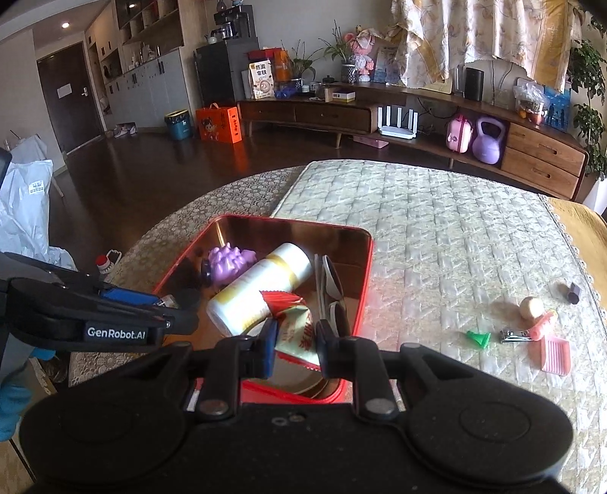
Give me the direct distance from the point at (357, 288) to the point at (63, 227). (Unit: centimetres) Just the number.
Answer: 232.3
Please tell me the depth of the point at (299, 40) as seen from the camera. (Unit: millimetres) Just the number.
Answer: 1741
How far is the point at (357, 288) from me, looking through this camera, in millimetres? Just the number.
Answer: 298
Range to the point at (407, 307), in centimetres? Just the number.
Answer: 28.0
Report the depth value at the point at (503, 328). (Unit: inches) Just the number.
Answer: 9.4
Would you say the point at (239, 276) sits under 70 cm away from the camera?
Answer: yes
